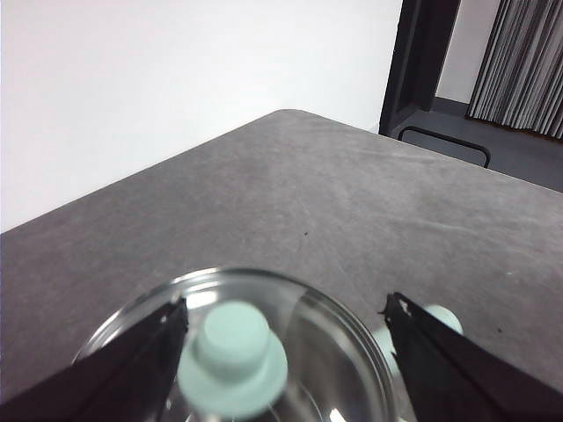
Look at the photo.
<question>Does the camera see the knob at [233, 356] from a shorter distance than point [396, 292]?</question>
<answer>Yes</answer>
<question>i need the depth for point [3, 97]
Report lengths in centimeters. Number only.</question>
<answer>43.8</answer>
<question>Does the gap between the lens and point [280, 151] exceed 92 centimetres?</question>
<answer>No</answer>
